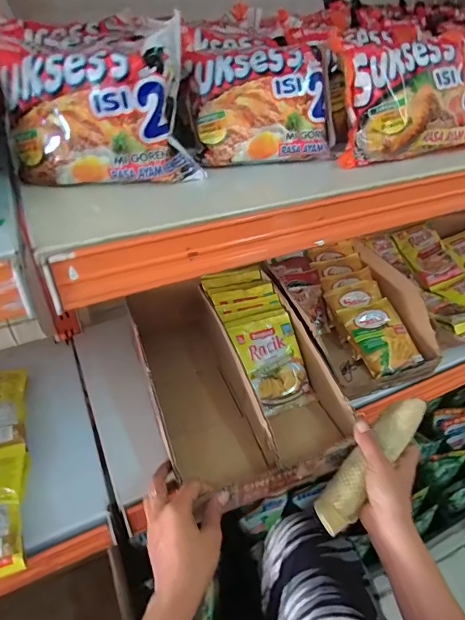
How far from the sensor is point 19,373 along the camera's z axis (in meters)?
0.597

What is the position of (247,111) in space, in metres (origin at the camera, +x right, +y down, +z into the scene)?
(0.013, -0.173, 0.357)

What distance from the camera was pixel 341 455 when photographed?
1.655 feet

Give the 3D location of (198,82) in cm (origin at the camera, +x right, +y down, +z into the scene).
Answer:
(-2.9, -19.4, 35.1)

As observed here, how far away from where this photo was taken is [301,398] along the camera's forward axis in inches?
23.34

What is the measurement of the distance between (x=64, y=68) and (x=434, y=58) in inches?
12.75

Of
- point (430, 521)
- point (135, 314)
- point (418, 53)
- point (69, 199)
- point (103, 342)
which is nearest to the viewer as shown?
point (69, 199)

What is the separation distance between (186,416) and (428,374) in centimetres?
37.6

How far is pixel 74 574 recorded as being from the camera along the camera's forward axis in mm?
826

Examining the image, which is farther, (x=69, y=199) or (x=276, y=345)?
(x=276, y=345)

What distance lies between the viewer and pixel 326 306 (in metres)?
0.730

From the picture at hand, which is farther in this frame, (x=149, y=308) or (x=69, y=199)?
(x=149, y=308)

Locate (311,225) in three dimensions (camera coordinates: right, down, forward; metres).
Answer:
(0.064, -0.069, 0.334)

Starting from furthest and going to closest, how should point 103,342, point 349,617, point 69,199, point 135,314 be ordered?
point 103,342 → point 135,314 → point 349,617 → point 69,199

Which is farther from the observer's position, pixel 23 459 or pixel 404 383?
pixel 404 383

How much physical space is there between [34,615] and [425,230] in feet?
3.498

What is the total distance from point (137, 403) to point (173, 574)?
24.8 cm

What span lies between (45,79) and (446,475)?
3.145 ft

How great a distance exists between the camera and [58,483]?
1.650ft

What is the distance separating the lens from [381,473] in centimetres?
45.1

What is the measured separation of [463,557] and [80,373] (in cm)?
102.2

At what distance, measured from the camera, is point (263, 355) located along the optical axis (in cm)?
60.2

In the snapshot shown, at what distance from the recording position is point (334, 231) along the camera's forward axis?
34.5 centimetres
